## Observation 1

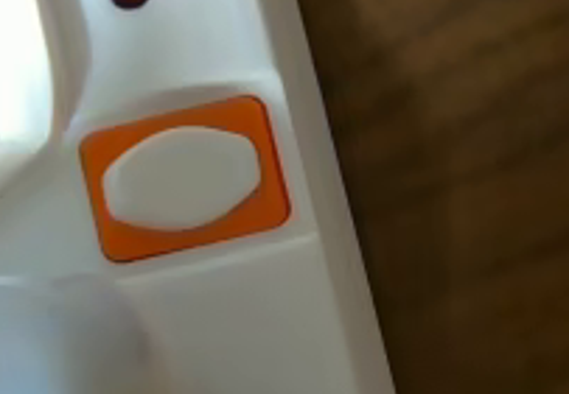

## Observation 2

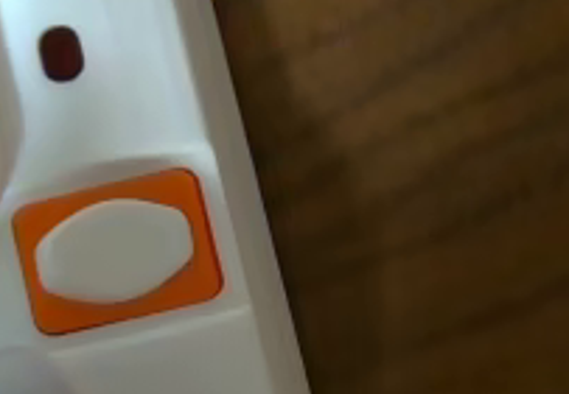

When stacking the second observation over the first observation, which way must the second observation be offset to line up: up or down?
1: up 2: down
1
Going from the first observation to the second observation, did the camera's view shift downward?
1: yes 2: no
2
